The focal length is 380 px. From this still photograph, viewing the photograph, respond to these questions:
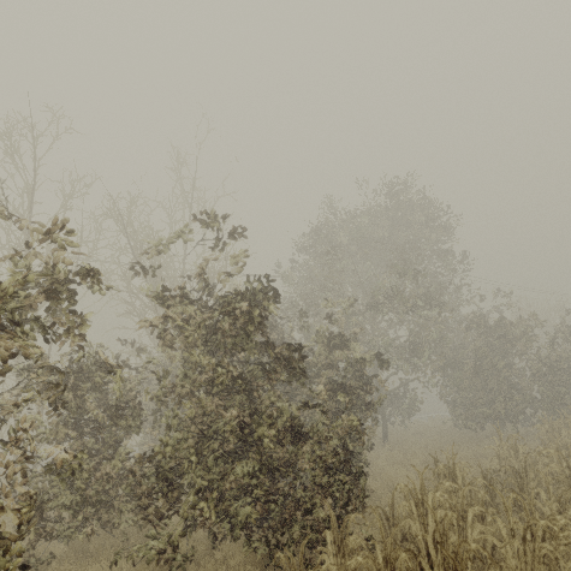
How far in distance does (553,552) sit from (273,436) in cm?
408

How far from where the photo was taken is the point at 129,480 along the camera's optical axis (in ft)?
27.2

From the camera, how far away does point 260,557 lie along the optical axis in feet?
22.5

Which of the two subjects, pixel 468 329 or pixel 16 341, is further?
pixel 468 329

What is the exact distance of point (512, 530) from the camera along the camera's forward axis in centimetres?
476

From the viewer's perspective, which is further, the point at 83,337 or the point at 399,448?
the point at 399,448

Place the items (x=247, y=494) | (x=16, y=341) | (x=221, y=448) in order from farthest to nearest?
1. (x=247, y=494)
2. (x=221, y=448)
3. (x=16, y=341)

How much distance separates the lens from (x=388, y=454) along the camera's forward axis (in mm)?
15665

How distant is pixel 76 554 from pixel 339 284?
540 inches

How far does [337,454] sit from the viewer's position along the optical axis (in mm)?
6554

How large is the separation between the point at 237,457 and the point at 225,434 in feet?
1.45

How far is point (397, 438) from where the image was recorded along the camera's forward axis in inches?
813

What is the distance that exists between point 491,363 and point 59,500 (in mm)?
17270

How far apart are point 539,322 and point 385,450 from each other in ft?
30.9

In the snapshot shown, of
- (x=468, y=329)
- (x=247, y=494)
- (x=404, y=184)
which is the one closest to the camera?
(x=247, y=494)

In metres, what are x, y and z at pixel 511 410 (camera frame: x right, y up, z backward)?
(10.90, -5.99, -17.82)

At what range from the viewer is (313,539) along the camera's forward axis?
22.7ft

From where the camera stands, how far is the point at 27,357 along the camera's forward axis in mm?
3980

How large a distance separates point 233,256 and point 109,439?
5.20m

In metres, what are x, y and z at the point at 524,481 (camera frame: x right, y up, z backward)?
(5.13, -4.18, -7.97)

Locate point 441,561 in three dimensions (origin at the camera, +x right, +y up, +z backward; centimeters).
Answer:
(173, -302, -420)

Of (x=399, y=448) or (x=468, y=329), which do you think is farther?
(x=468, y=329)

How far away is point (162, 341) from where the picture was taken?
302 inches
